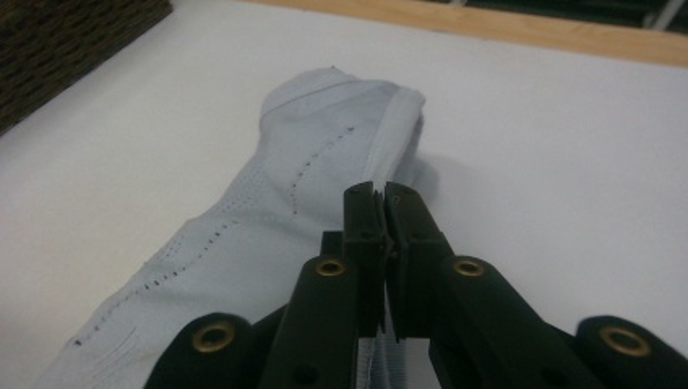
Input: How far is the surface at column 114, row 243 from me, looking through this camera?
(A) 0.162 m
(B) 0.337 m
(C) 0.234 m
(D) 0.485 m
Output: (C) 0.234 m
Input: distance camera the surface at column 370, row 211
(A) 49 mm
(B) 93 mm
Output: (B) 93 mm
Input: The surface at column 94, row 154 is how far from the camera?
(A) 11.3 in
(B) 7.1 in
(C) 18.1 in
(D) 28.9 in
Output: (A) 11.3 in
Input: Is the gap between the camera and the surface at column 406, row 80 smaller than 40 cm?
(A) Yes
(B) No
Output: (A) Yes
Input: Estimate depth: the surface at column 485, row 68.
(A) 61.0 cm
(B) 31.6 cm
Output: (B) 31.6 cm
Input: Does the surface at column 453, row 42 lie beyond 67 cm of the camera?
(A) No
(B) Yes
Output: (A) No
